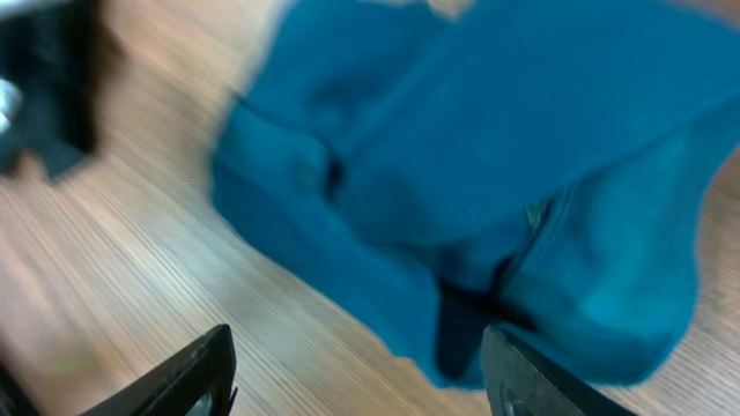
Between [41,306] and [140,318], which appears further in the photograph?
[41,306]

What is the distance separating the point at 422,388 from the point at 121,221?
0.284 m

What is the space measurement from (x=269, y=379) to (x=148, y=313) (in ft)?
0.415

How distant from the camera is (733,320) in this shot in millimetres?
177

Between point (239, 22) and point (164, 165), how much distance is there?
0.424ft

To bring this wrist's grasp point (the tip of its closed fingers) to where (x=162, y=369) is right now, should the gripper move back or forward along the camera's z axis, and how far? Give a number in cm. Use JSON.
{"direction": "back", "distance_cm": 2.6}

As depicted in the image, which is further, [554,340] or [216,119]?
[216,119]

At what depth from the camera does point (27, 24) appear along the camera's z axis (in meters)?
0.297

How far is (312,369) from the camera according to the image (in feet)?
0.842

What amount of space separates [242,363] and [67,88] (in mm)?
280

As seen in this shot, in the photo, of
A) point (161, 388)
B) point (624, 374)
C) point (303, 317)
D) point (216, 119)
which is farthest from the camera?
point (216, 119)

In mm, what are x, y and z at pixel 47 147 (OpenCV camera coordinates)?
(-290, -54, 338)

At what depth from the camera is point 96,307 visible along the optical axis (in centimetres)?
33.7

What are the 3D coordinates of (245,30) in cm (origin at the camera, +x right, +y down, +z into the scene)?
(-9.0, -13.2, 27.9)

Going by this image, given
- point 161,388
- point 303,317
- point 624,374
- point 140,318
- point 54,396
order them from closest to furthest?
point 161,388, point 624,374, point 303,317, point 140,318, point 54,396

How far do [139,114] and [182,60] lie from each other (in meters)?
0.062

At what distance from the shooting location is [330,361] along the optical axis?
0.826 feet

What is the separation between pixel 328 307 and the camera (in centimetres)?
25.2

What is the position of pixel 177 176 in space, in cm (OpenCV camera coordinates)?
(-15.3, -2.5, 30.1)

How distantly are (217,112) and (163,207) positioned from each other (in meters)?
0.092

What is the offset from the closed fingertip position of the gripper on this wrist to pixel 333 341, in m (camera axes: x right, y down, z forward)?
(-0.022, 0.056, 0.156)

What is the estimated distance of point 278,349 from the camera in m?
0.267

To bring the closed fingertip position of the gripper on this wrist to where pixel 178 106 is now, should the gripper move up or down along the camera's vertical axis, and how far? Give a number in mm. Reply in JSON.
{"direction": "up", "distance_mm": 116}

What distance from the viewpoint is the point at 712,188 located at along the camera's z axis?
18.0 centimetres

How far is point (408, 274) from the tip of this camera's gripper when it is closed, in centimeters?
8.5

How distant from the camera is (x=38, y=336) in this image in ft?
1.202

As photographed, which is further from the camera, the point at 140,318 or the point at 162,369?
the point at 140,318
